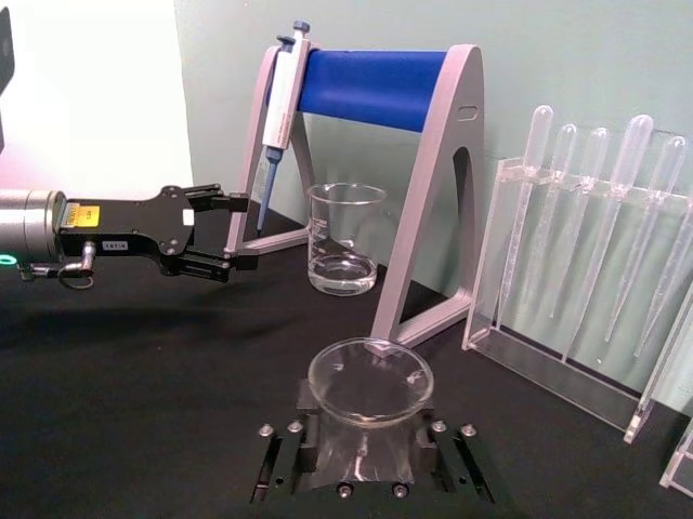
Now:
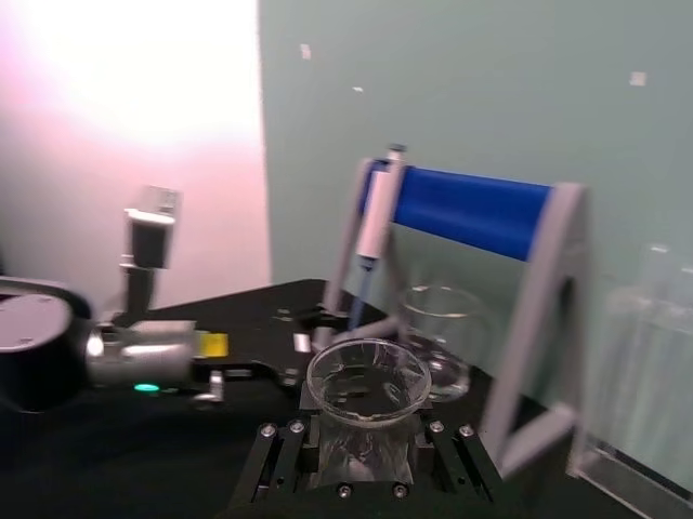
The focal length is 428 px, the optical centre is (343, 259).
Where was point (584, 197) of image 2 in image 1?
[478, 60]
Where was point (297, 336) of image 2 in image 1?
[185, 212]
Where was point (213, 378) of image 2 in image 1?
[86, 250]
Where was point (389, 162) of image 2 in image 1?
[292, 42]
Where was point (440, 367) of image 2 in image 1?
[350, 265]
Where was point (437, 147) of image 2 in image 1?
[350, 37]
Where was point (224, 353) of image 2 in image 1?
[96, 223]
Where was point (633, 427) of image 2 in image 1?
[522, 304]
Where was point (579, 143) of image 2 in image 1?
[483, 18]
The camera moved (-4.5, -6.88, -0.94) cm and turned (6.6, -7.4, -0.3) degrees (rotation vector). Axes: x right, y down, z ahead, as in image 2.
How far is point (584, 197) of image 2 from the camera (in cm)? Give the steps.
Match in image 1: (478, 60)
Lens distortion: small
Corrected for the turn = (478, 60) rotated by (-6.6, 7.4, 0.3) degrees = (535, 110)
Parallax in y = 110 - 197 = -87 px
Pixels from centre = 110 - 259 = -149 px
Depth = (focal length * move down - pixels from centre * move ahead) / parallax = (428 * (-6.88) - (-149) * (-0.94)) / (-87) = (-2944.64 - 140.06) / (-87) = -3084.7 / (-87) = 35.5 cm
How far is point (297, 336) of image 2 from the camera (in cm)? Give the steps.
Match in image 1: (185, 212)
Lens distortion: small
Corrected for the turn = (185, 212) rotated by (-6.6, 7.4, 0.3) degrees = (246, 262)
Parallax in y = 262 - 336 = -74 px
Pixels from centre = 262 - 259 = 3 px
Depth = (focal length * move down - pixels from centre * move ahead) / parallax = (428 * (-6.88) - 3 * (-0.94)) / (-74) = (-2944.64 - (-2.82)) / (-74) = -2941.82 / (-74) = 39.8 cm
